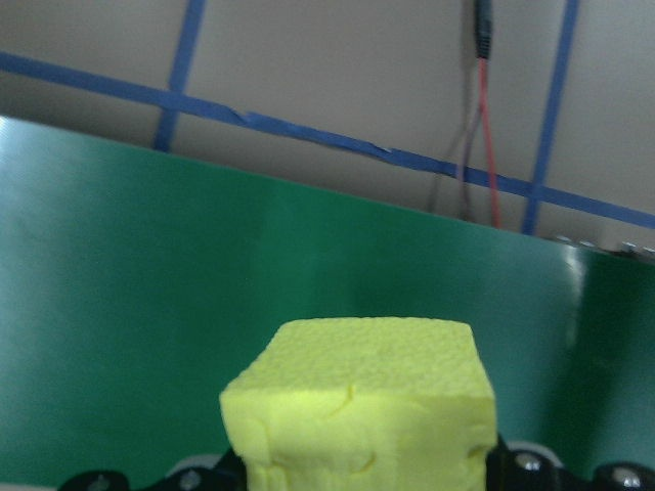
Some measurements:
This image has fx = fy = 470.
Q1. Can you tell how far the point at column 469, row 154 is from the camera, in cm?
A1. ~30 cm.

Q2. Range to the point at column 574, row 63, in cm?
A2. ~31 cm.

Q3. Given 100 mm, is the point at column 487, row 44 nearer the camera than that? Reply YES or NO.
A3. NO.

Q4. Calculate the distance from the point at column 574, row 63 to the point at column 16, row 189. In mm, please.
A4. ~327 mm.

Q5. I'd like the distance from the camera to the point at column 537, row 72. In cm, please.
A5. ~31 cm.

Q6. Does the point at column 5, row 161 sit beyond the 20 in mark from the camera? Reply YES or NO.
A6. NO.

